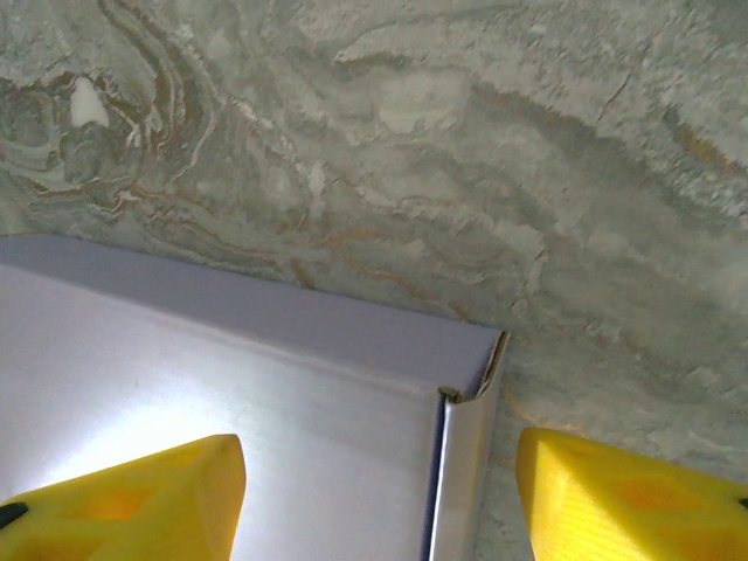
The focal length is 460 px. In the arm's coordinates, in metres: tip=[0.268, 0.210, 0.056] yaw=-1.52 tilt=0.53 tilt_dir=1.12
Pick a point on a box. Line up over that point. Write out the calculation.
Box: pixel (359, 403)
Where the gripper would land: (383, 450)
Offset right in the image ≈ -0.006 m
Offset up in the image ≈ 0.009 m
Image right, in the arm's axes = (cos(yaw), sin(yaw)) = (cos(-1.52), sin(-1.52)) = (0.051, -0.999)
Image up, in the arm's axes = (-sin(yaw), cos(yaw)) = (0.999, 0.051)
Move = offset right × image right + offset up × image up = -0.006 × (0.051, -0.999) + 0.009 × (0.999, 0.051) = (0.009, 0.006) m
New position = tip + move = (0.268, 0.210) + (0.009, 0.006) = (0.277, 0.216) m
Length of the move = √(0.009² + 0.006²) = 0.011 m
Lined up already (within 0.02 m)? 0.011 < 0.02, so yes
